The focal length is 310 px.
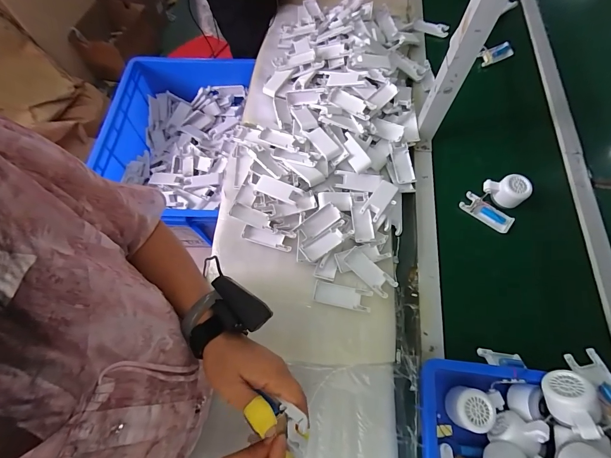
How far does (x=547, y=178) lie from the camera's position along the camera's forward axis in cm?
61.9

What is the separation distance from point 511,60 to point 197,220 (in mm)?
931

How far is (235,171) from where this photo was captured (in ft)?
2.186

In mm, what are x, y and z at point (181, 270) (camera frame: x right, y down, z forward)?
(-152, 51, 376)

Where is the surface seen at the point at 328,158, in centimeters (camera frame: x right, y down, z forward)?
(4.9, -15.0, 65.1)

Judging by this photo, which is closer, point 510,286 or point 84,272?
point 84,272

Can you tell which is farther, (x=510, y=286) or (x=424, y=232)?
(x=424, y=232)

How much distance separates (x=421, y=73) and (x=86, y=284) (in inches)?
32.87

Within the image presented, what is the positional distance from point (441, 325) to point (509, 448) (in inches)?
7.41

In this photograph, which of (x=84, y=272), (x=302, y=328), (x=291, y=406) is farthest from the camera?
(x=302, y=328)

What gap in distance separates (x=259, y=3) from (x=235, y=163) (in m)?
0.496

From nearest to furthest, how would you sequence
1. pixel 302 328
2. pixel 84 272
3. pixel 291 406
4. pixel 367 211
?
pixel 84 272 → pixel 291 406 → pixel 302 328 → pixel 367 211

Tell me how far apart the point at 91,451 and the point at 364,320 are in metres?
0.409

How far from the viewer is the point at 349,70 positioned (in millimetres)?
718

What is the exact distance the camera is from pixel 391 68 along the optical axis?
722 mm

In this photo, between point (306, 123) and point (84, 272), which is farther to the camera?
point (306, 123)

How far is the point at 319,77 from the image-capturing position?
74.1 centimetres

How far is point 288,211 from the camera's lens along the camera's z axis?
0.616 m

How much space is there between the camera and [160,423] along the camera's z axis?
27.6 centimetres

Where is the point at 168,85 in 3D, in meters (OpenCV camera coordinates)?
(-0.426, -0.445, 0.957)

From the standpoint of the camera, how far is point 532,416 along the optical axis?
45.1cm

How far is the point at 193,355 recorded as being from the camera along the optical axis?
334mm

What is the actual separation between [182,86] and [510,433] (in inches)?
44.40
